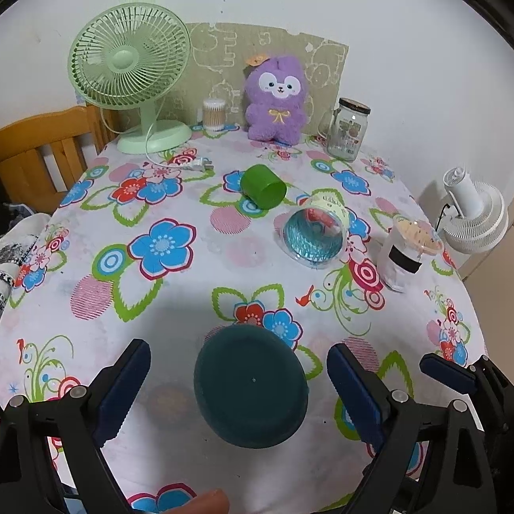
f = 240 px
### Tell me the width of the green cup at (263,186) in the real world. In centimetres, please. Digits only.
6.8

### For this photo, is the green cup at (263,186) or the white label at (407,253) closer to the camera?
white label

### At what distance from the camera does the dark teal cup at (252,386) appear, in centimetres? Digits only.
10.0

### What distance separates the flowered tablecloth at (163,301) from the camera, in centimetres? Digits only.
24.2

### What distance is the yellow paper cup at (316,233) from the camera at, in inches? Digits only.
10.9

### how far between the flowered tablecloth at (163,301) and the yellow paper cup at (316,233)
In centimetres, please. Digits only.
19.0

